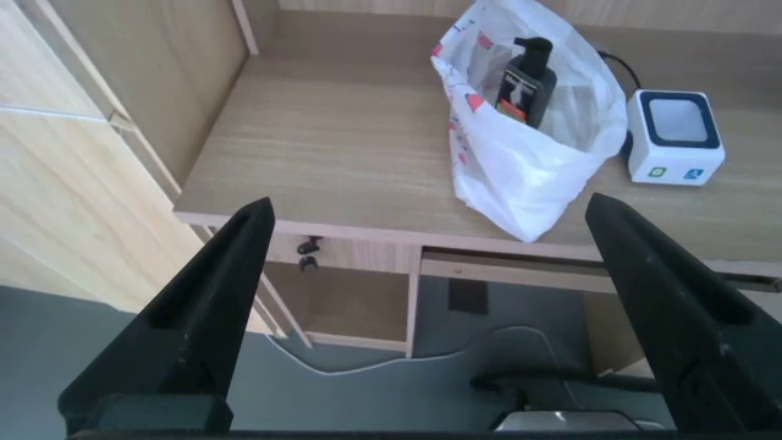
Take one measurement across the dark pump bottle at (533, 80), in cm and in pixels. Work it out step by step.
Physical size ≈ 6.4 cm
Edges: (504, 71), (553, 87)
Size in pixels = √((553 - 504)² + (87 - 71)²) = 52 px
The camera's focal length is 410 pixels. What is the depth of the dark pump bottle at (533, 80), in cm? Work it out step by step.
Depth = focal length · physical size / size in pixels = 410 · 6.4 / 52 = 50.5 cm
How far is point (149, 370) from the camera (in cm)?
7.3
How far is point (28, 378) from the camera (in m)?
1.130
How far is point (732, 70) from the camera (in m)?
0.676
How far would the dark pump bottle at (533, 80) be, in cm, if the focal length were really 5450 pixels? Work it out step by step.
Depth = focal length · physical size / size in pixels = 5450 · 6.4 / 52 = 670.8 cm
